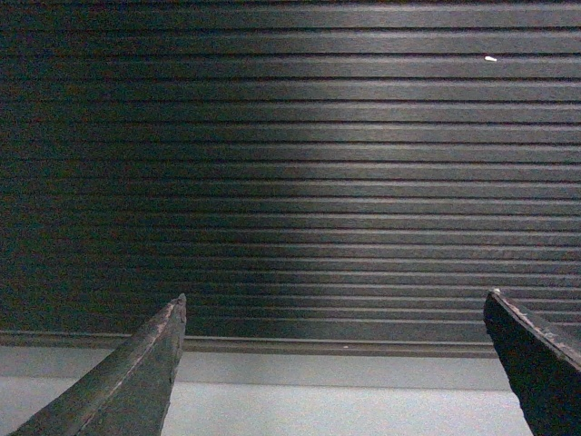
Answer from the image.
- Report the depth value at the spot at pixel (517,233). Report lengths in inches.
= 18.0
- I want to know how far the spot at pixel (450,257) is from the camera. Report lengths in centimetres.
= 47.9
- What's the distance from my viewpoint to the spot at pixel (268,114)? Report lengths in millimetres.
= 388
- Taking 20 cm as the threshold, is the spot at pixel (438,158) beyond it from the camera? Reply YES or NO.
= YES
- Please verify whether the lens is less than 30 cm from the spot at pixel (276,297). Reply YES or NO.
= NO
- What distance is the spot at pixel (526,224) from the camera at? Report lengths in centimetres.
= 44.9
